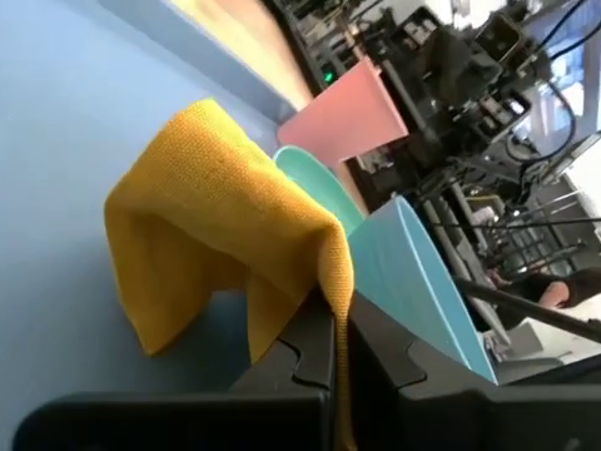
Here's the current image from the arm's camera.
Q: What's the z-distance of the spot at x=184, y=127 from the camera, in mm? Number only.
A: 93
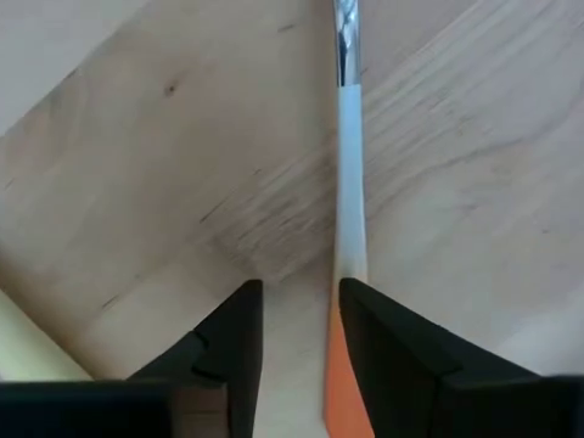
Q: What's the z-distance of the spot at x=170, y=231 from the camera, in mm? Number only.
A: 99
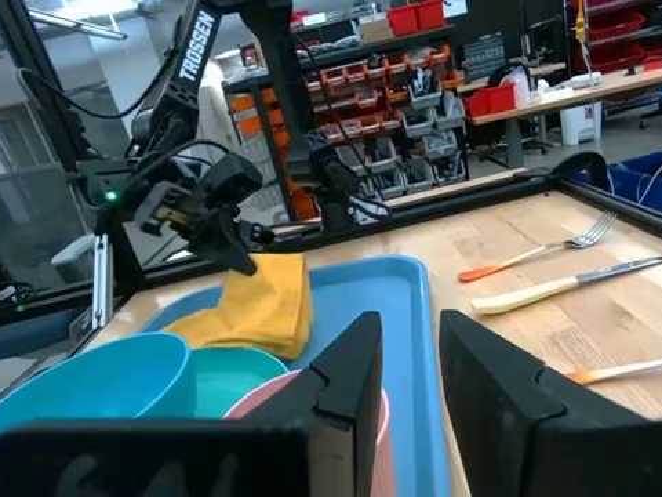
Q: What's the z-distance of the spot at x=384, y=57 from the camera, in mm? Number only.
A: 2129
